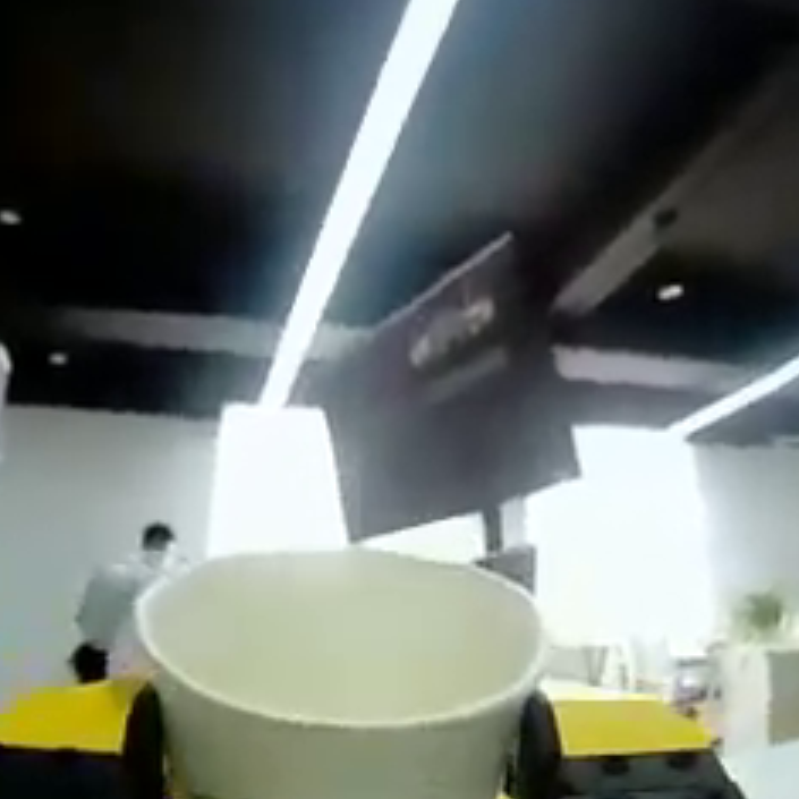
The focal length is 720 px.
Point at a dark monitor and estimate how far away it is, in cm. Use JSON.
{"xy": [443, 406], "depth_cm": 115.4}
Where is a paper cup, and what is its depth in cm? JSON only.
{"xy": [345, 691], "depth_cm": 13.5}
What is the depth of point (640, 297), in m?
4.396
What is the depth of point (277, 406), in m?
5.050
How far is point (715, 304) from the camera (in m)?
4.417
